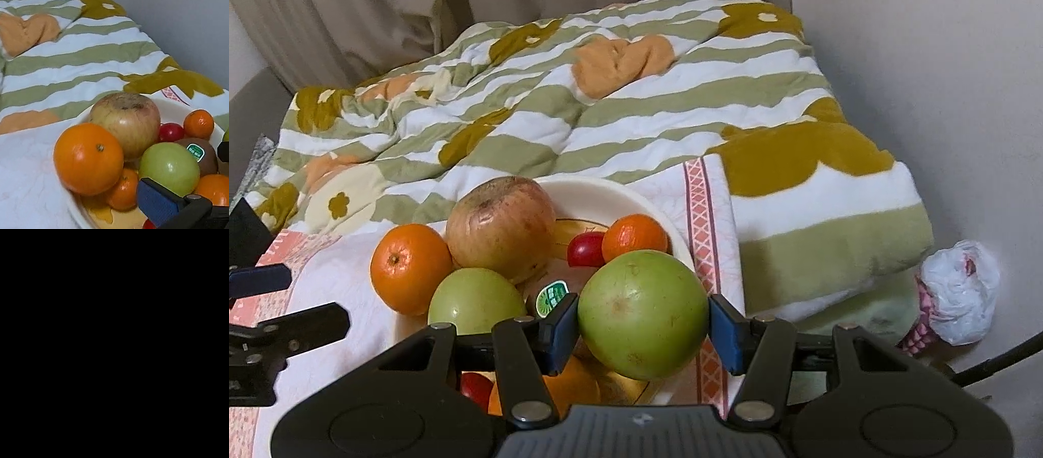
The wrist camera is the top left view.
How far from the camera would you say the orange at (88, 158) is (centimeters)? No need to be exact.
20
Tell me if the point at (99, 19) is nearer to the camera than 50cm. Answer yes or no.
No
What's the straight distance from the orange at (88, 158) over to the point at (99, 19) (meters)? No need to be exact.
0.81
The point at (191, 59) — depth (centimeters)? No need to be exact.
95
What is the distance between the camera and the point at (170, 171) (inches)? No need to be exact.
8
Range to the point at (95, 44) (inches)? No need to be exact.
31
